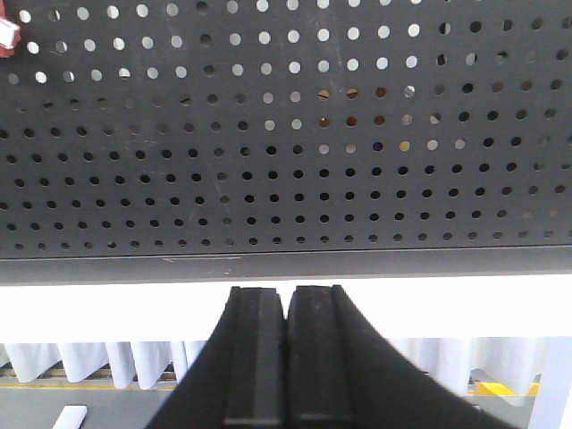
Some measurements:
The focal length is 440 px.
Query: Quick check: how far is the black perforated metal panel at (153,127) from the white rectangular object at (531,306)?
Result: 26.4 centimetres
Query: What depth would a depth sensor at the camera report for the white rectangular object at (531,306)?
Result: 28.8 centimetres
